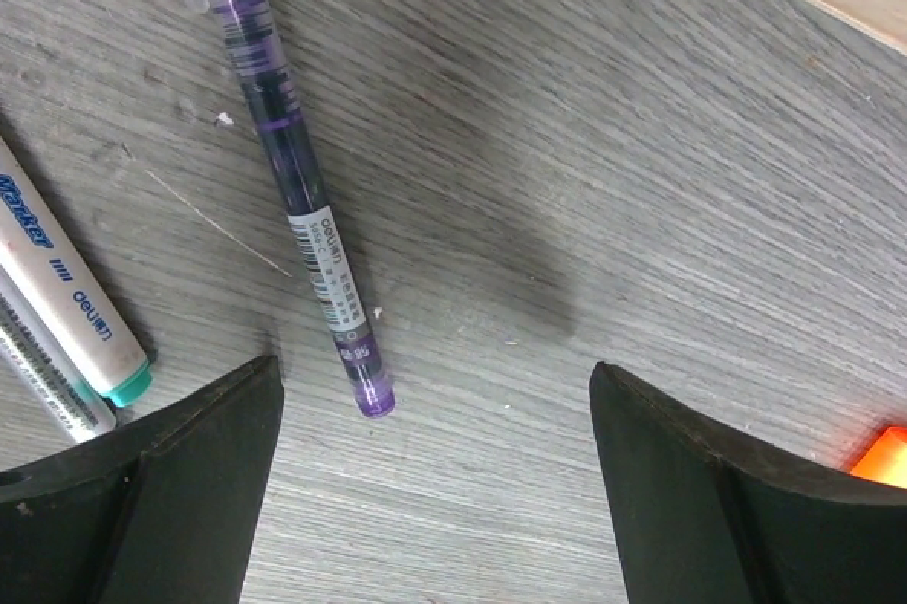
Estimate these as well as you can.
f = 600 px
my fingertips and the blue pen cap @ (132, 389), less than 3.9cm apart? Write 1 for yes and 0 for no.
0
